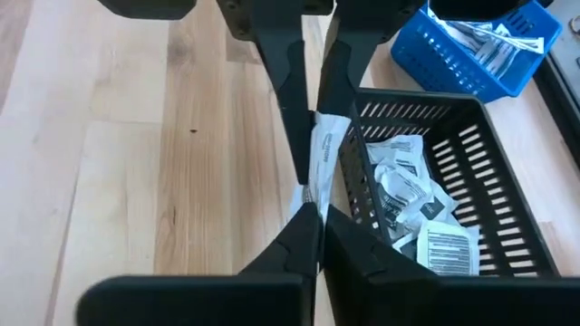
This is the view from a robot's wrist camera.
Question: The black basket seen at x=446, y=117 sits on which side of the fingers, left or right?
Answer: right

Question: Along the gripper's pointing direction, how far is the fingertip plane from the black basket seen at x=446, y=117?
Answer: 0.126 m

